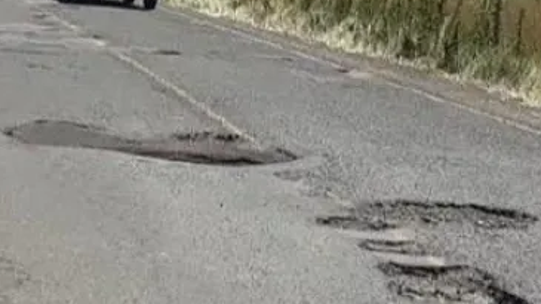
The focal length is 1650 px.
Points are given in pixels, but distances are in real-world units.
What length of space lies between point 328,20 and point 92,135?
1809 cm

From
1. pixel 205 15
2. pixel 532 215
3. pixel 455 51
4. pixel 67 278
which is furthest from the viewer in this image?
pixel 205 15

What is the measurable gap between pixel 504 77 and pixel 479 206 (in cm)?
1149

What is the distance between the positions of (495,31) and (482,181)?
42.2ft

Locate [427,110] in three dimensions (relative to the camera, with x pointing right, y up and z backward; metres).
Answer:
(1.64, 0.43, -17.26)

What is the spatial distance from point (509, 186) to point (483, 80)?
407 inches

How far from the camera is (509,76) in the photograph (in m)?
22.2

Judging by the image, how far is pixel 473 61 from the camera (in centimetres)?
2337

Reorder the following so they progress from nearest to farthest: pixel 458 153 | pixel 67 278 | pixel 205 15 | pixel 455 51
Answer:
pixel 67 278
pixel 458 153
pixel 455 51
pixel 205 15

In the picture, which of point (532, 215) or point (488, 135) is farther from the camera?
point (488, 135)

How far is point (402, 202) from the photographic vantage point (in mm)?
10884

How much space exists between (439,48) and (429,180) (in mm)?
13157

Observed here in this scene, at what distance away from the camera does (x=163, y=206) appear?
404 inches

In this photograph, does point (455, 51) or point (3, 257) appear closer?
point (3, 257)

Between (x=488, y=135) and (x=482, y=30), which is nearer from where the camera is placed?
(x=488, y=135)

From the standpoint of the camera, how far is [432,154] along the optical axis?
44.2 ft

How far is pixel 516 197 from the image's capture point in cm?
1146

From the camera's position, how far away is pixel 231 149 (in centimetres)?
1320

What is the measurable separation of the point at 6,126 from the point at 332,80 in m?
7.33

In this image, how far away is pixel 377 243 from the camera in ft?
31.0

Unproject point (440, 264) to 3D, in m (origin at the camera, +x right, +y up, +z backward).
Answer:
(0.92, -0.61, -8.96)

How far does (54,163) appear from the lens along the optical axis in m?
11.8

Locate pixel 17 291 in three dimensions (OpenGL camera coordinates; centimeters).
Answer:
(-119, -65, -770)
